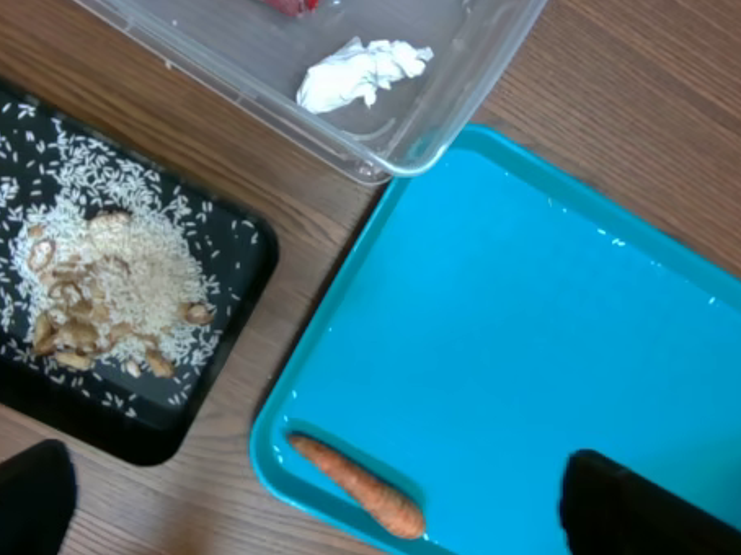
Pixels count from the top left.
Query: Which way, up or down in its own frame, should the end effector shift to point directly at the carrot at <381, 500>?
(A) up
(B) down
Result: (B)
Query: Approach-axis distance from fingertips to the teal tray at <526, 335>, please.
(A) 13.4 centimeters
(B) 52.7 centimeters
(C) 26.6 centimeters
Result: (C)
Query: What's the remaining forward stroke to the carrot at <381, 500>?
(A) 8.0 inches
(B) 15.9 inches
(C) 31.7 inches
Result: (A)
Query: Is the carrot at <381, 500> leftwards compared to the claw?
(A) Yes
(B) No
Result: (B)
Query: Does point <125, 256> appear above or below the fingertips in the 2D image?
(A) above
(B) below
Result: (A)
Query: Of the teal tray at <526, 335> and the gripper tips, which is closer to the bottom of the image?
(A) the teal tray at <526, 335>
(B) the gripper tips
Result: (B)
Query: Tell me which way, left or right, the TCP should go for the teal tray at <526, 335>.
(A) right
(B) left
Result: (A)
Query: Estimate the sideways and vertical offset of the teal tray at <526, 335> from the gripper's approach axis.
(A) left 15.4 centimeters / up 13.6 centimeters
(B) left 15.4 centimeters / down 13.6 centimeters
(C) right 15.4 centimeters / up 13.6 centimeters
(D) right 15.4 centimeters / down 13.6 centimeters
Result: (D)
